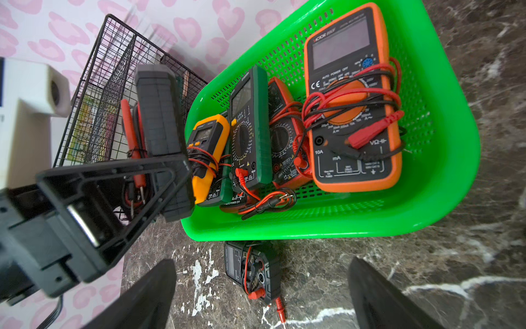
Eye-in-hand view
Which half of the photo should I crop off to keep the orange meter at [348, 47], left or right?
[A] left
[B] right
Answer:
A
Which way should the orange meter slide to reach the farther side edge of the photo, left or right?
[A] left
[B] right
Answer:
A
